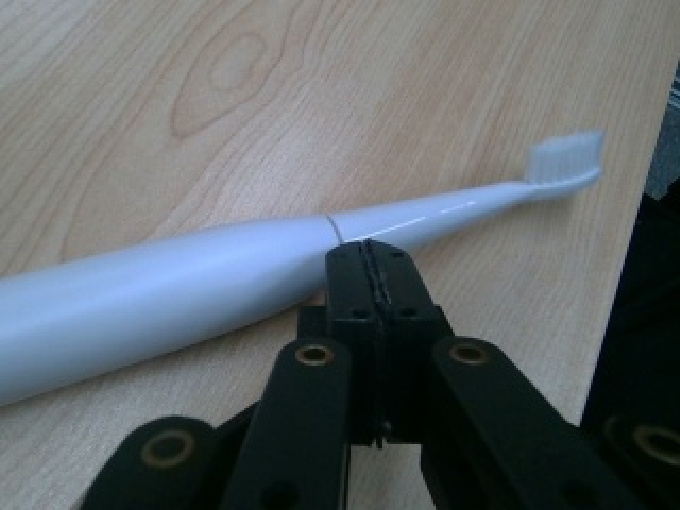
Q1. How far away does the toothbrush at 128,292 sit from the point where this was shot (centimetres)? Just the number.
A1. 9.3

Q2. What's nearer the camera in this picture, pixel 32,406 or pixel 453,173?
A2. pixel 32,406

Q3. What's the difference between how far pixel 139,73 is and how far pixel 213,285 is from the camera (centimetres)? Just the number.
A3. 3.3

